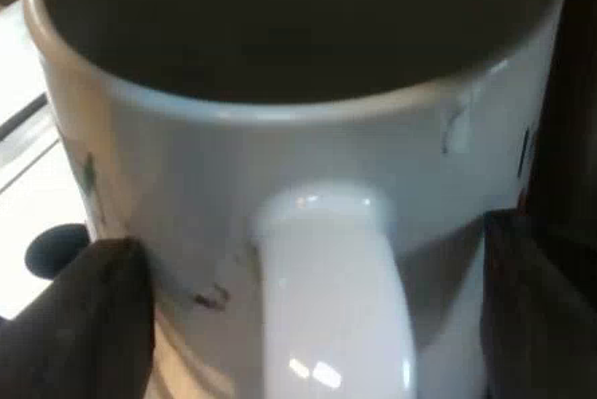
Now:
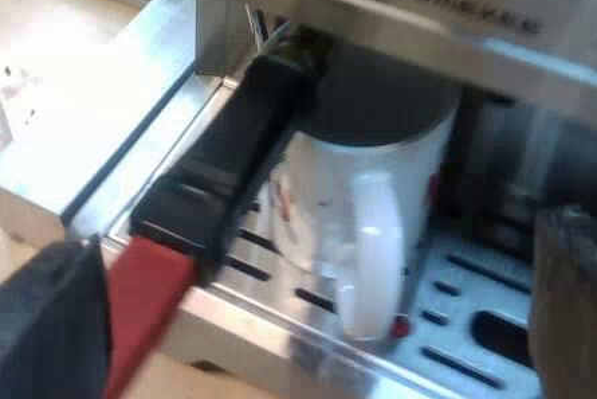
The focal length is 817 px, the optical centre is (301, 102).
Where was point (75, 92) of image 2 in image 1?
out of view
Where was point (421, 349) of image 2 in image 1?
out of view
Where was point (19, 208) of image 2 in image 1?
out of view
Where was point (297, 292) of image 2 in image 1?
out of view
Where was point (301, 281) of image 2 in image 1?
out of view
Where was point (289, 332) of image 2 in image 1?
out of view
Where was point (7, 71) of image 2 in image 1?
out of view
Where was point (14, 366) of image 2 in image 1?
on the gripper
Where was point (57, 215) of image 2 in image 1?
out of view
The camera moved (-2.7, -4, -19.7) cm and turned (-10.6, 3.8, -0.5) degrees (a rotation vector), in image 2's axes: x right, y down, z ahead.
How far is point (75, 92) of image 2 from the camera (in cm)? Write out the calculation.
Match in image 1: out of view, so can't triangulate
Depth by eye ≈ 45.7 cm
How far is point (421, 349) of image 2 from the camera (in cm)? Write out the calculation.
Match in image 1: out of view, so can't triangulate
Depth by eye ≈ 35.6 cm
